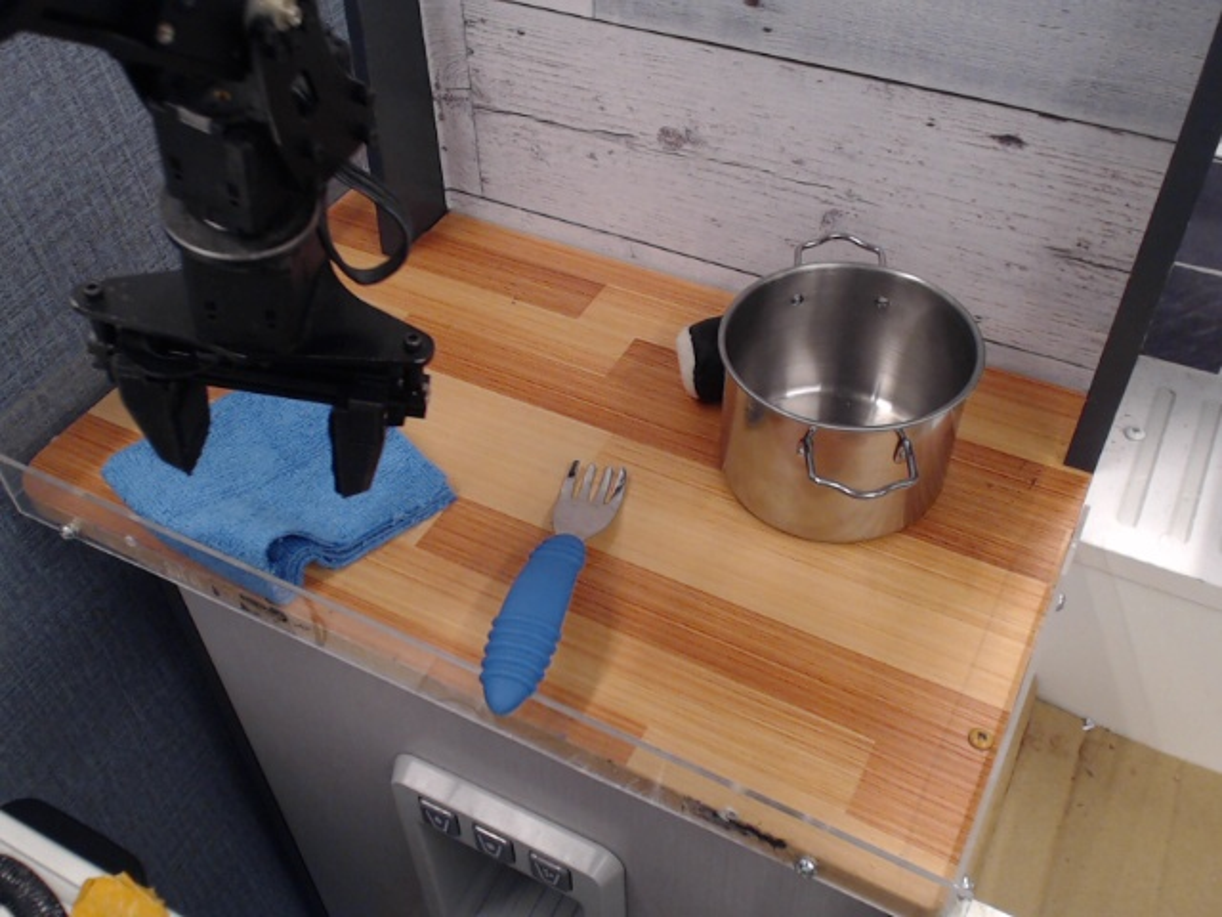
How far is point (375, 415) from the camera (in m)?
0.346
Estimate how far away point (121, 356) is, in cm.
34.1
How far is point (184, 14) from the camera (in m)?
0.219
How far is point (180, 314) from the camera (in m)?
0.335
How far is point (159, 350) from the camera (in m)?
0.347
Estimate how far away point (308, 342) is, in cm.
33.6
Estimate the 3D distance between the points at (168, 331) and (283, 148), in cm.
8.5
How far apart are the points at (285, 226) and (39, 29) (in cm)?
10.5
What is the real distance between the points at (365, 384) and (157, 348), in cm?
6.2
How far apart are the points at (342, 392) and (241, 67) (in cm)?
12.2
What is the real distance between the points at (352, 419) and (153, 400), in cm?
6.0
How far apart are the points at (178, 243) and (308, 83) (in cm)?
5.5
